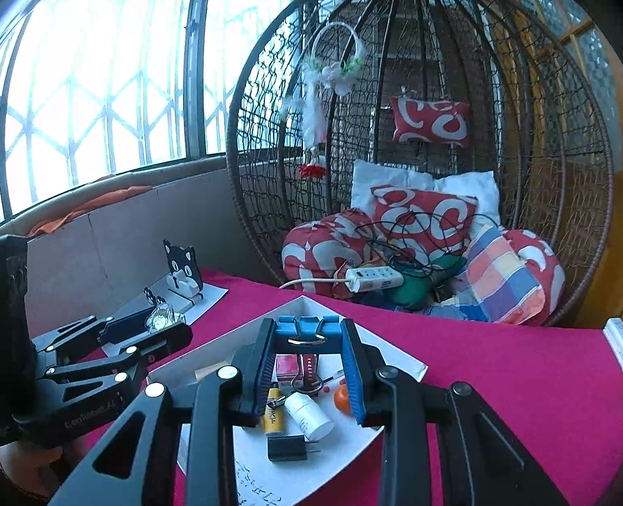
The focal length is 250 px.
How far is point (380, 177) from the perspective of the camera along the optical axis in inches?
34.42

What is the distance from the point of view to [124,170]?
57.5 centimetres

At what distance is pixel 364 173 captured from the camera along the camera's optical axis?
2.898 ft

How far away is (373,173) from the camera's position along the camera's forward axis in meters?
0.882

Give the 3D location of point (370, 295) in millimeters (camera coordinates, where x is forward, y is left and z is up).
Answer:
(554, -136, -97)

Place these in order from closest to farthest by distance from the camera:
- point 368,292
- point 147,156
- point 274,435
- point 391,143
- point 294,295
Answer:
point 274,435
point 294,295
point 368,292
point 147,156
point 391,143

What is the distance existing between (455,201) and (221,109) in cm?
101.7

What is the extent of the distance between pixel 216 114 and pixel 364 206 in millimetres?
742

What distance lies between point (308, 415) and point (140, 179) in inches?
24.03

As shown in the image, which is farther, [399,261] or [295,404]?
[399,261]

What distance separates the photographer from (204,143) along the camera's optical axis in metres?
0.731

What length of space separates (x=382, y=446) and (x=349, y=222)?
0.577 m

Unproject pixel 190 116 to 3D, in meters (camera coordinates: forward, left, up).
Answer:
(0.671, 0.402, 0.459)

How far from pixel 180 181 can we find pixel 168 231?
0.142 m

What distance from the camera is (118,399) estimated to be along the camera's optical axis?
75 mm

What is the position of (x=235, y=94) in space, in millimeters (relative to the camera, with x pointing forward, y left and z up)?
(494, 180, 385)

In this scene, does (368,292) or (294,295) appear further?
(368,292)

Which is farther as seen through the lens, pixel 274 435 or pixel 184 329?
pixel 274 435

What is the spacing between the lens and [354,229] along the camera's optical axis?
679 mm

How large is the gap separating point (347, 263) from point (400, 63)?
0.824 metres

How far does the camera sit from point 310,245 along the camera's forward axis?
55.2 cm

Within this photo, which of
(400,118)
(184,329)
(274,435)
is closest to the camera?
(184,329)

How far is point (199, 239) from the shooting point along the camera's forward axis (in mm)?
672
